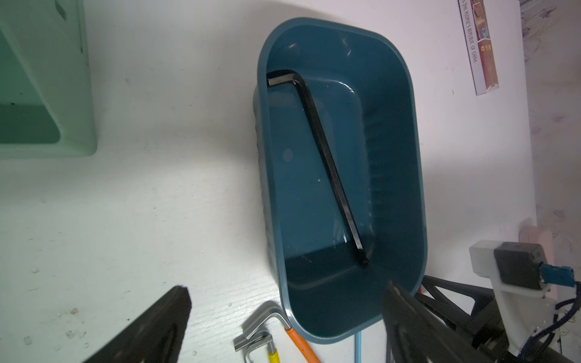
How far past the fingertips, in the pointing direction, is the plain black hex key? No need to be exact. Around 7 in.
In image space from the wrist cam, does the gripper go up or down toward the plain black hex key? Up.
